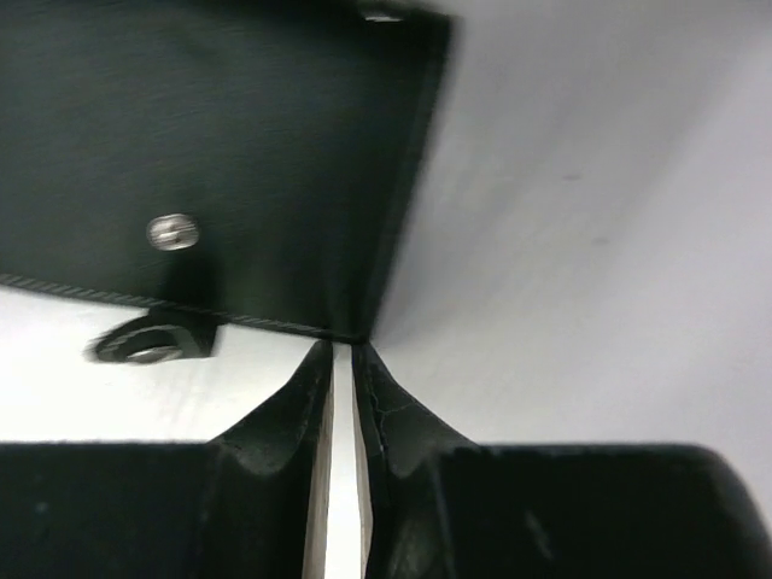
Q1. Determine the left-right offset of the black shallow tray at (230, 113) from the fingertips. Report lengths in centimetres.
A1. Left: 2.2 cm

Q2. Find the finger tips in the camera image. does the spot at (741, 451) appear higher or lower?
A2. Lower

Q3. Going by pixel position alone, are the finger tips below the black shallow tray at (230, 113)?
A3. Yes

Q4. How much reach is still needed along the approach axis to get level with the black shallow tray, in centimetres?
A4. 1.2 cm

